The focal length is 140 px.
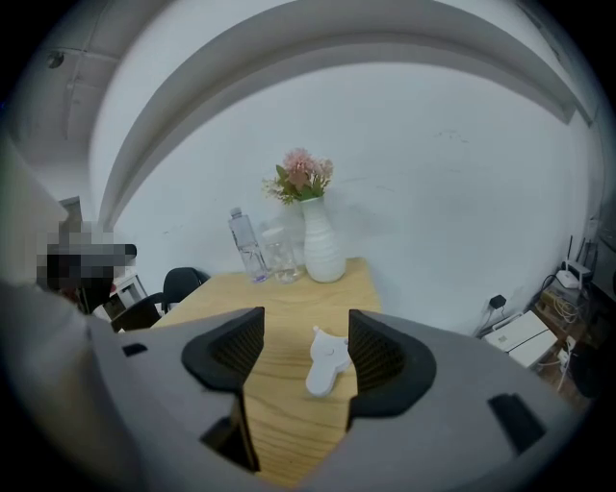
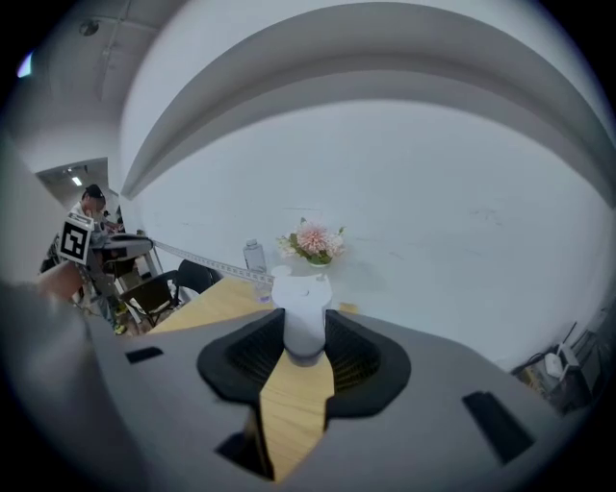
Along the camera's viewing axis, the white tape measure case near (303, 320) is 104 mm out.
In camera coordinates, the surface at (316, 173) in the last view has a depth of 359 mm.
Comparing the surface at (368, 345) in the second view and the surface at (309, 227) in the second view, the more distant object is the surface at (309, 227) in the second view.
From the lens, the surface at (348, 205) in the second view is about 356 mm away.
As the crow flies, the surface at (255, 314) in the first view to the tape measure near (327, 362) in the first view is 132 mm.
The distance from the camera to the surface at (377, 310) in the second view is 415 mm.
